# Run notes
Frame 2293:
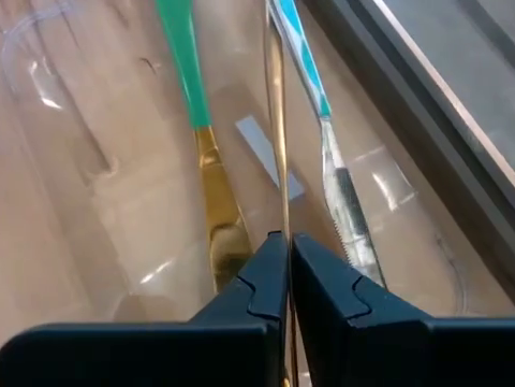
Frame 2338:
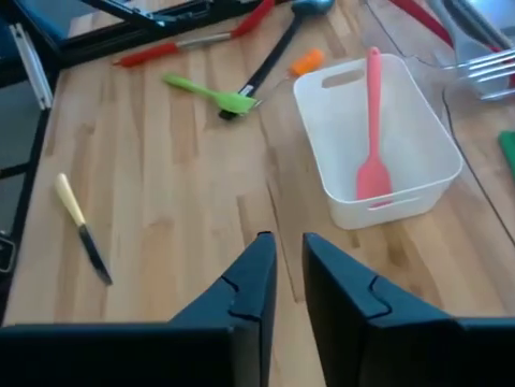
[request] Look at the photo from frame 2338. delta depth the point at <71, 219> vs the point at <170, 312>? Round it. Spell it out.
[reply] ten centimetres
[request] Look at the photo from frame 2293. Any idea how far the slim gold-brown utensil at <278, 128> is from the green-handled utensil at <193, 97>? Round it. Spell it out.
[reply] four centimetres
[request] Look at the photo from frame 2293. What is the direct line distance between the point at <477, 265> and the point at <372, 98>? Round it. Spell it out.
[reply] nine centimetres
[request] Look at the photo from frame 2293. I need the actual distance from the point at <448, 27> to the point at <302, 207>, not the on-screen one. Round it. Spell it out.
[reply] thirteen centimetres
